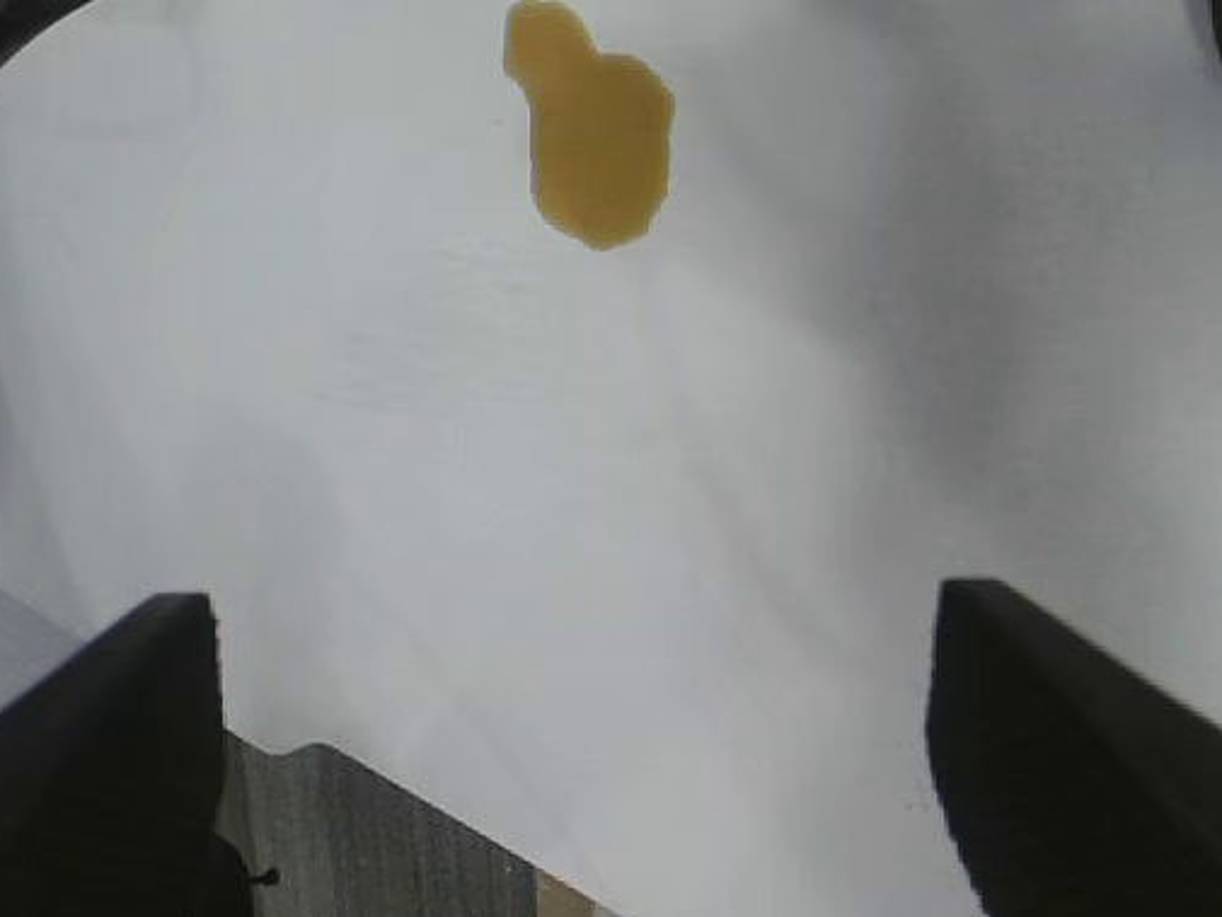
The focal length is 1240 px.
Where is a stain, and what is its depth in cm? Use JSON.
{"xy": [601, 107], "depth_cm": 35.3}
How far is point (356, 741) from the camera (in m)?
0.488
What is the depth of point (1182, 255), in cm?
25.7
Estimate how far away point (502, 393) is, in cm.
39.8
